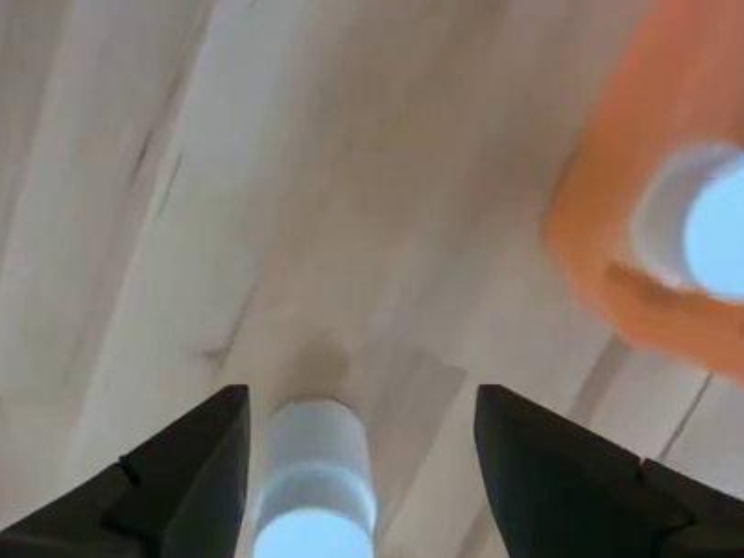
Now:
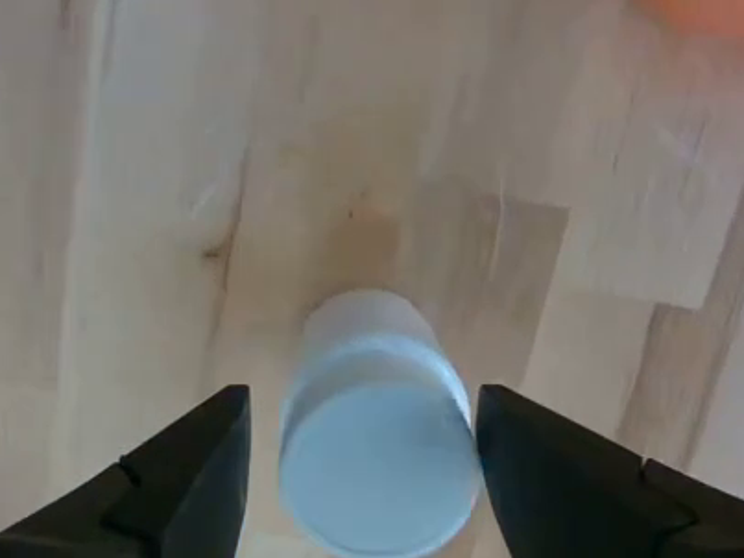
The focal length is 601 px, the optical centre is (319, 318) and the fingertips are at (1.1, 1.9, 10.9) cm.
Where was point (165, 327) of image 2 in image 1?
[167, 399]
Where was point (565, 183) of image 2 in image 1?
[468, 352]
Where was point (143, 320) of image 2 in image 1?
[152, 391]
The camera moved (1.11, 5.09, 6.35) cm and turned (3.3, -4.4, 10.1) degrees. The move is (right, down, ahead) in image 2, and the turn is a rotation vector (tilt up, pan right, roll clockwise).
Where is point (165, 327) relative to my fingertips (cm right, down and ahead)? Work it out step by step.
Match in image 1: (167, 399)
Lens distortion: small
Corrected for the turn = (167, 399) rotated by (-3.3, 4.4, -10.1) degrees = (233, 454)
Parallax in y = 454 − 327 = 127 px
Pixels from centre = 454 − 318 = 136 px
Depth = (focal length × move down − pixels from centre × move ahead) / parallax = (601 × 5.09 − 136 × 6.35) / 127 = (3059.09 − 863.6) / 127 = 2195.49 / 127 = 17.3 cm
Right of the camera = (x − centre x) × depth / focal length = (165 − 319) × 17.3 / 601 = -4.4 cm
Down from the camera = (y − centre y) × depth / focal length = (327 − 318) × 17.3 / 601 = 0.3 cm
Offset = (right, down, depth) − fingertips = (-4.4, 0.3, 17.3) − (1.1, 1.9, 10.9) = (-5.5, -1.6, 6.4) cm
Between the fingers? no
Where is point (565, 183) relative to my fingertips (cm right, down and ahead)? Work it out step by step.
Match in image 1: (468, 352)
Lens distortion: small
Corrected for the turn = (468, 352) rotated by (-3.3, 4.4, -10.1) degrees = (525, 356)
Parallax in y = 356 − 183 = 173 px
Pixels from centre = 356 − 318 = 38 px
Depth = (focal length × move down − pixels from centre × move ahead) / parallax = (601 × 5.09 − 38 × 6.35) / 173 = (3059.09 − 241.3) / 173 = 2817.79 / 173 = 16.3 cm
Right of the camera = (x − centre x) × depth / focal length = (565 − 319) × 16.3 / 601 = 6.7 cm
Down from the camera = (y − centre y) × depth / focal length = (183 − 318) × 16.3 / 601 = -3.7 cm
Offset = (right, down, depth) − fingertips = (6.7, -3.7, 16.3) − (1.1, 1.9, 10.9) = (5.6, -5.6, 5.4) cm
Between the fingers? no
